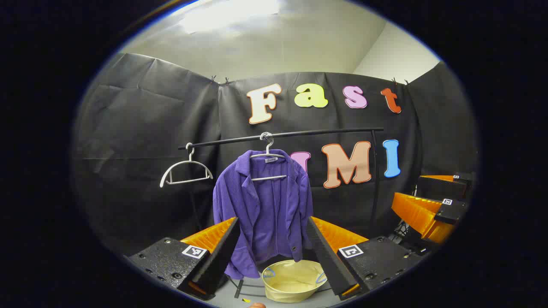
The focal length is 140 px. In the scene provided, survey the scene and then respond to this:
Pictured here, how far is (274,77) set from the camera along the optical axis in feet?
2.99

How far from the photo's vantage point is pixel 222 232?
4.27 inches

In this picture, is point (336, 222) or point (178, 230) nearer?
point (178, 230)

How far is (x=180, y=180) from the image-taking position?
1.863ft

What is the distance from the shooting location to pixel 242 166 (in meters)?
0.40

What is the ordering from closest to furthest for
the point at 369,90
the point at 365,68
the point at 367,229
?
the point at 367,229 → the point at 369,90 → the point at 365,68

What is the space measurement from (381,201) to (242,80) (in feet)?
4.85

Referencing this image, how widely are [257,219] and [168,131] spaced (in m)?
0.63

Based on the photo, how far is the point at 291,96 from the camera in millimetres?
849

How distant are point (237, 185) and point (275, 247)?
1.400ft

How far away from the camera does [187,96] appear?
65.4 centimetres

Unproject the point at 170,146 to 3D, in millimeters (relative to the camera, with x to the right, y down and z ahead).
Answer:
(-518, -56, 544)

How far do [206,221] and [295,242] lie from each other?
542 mm

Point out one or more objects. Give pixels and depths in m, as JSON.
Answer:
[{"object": "garment rail", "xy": [283, 134], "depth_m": 0.488}]

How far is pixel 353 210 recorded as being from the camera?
2.328 ft

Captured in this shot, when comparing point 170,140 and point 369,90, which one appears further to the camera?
point 369,90

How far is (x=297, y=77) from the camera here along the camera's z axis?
877 mm

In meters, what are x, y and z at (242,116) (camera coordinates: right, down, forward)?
(-0.223, -0.321, 0.904)
